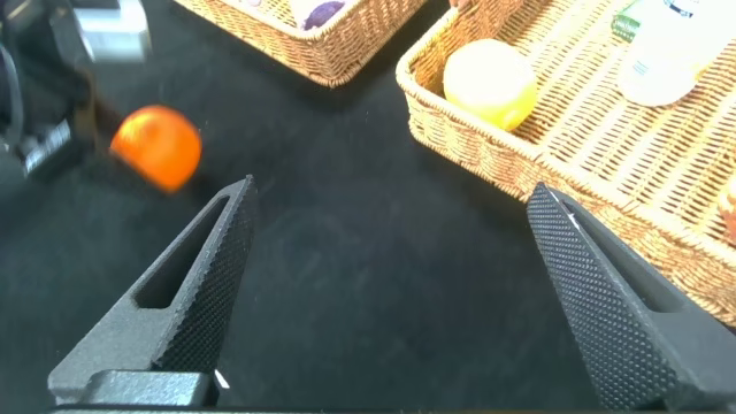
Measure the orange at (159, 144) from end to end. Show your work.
Actual span ≈ 6.0 cm
Endpoints: (139, 171), (182, 116)
Apparent span = sqrt((182 - 139)^2 + (171 - 116)^2) = 70 px
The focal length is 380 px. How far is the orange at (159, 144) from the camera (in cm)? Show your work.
Distance from the camera = focal length * actual span / apparent span = 380 * 6.0 / 70 = 32.6 cm
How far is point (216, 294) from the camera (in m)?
0.09
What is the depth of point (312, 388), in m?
0.27
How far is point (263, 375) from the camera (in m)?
0.28
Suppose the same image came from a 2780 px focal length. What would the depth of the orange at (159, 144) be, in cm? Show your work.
Distance from the camera = focal length * actual span / apparent span = 2780 * 6.0 / 70 = 238.3 cm
